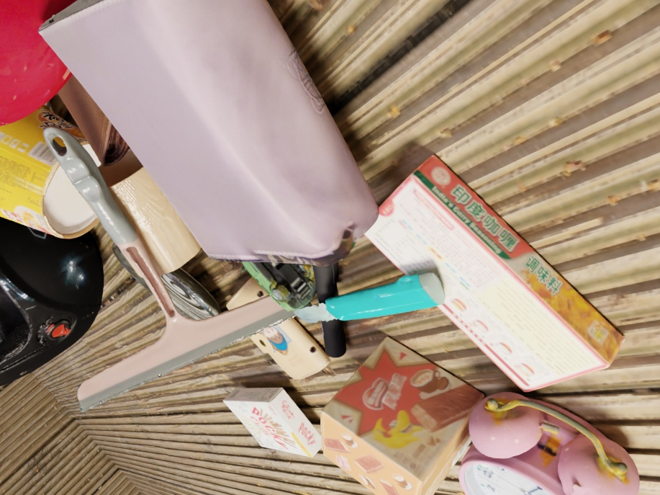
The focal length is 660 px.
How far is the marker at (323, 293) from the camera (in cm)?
57.1
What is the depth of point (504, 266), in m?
0.399
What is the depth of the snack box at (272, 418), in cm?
82.0
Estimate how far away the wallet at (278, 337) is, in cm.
68.6
